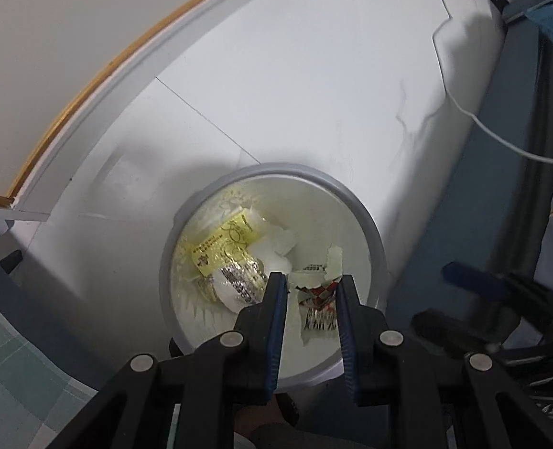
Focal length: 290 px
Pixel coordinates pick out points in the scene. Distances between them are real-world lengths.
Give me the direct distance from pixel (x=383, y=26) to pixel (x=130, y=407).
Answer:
734 millimeters.
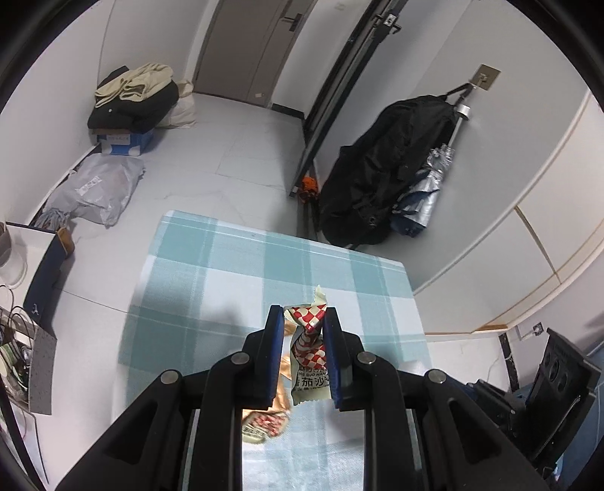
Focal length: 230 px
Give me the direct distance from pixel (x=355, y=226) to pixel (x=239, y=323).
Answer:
362 millimeters.
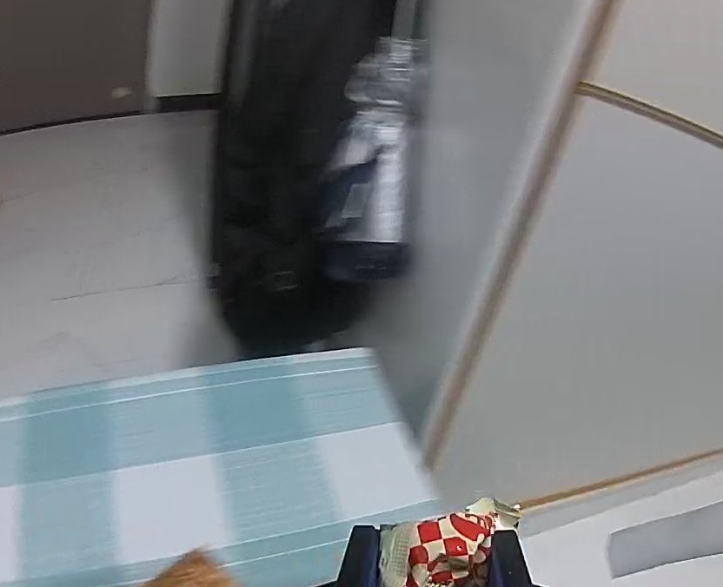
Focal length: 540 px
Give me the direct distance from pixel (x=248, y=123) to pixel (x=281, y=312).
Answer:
187 millimeters.
